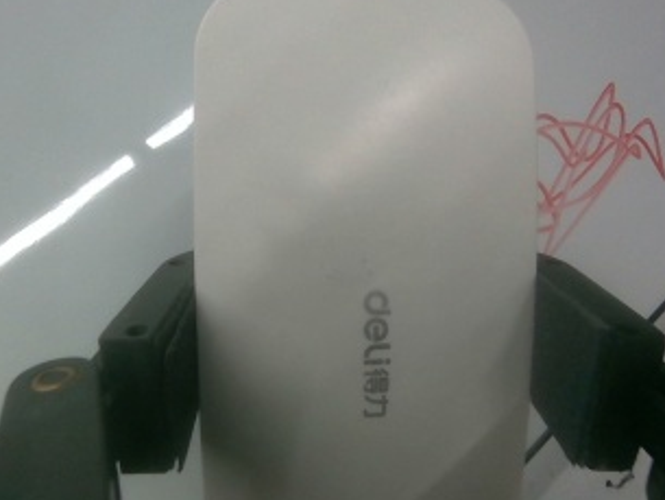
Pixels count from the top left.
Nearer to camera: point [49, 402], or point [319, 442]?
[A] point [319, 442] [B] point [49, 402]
[B]
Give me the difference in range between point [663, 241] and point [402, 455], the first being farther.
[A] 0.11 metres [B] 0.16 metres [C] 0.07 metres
[A]
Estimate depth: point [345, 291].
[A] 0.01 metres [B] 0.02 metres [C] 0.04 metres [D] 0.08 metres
[D]
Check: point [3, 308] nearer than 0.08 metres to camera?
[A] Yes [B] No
[B]
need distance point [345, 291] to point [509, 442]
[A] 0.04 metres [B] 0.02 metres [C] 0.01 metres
[A]
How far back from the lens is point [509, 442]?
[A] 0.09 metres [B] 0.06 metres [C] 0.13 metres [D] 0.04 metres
[A]
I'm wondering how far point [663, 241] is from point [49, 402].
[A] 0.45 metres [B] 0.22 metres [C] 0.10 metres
[B]
